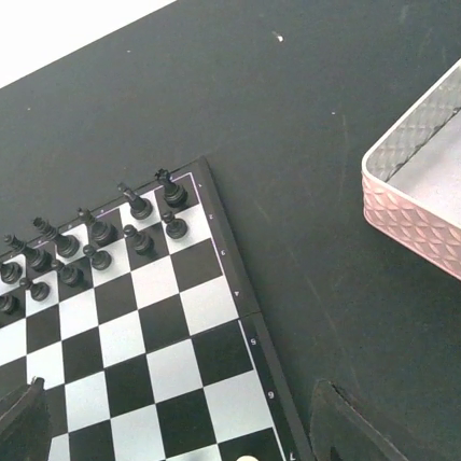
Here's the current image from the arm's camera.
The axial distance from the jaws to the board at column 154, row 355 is 14.2 cm.
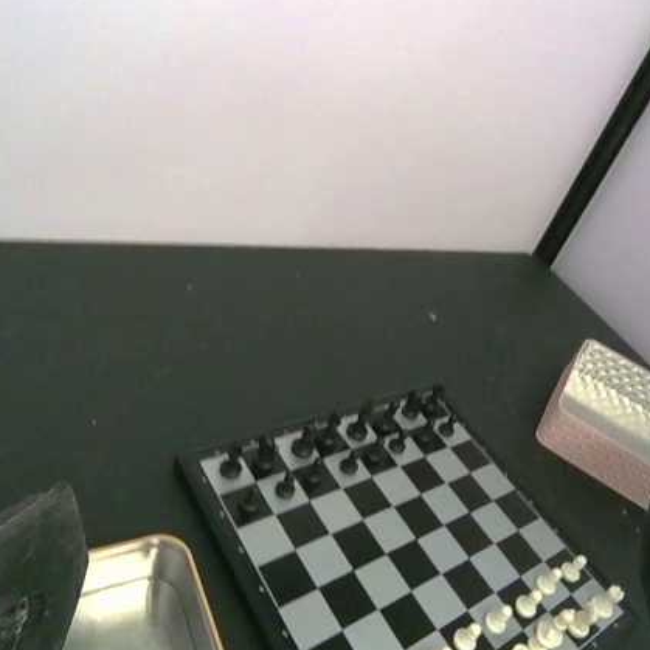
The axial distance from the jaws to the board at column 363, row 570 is 24.9 cm.
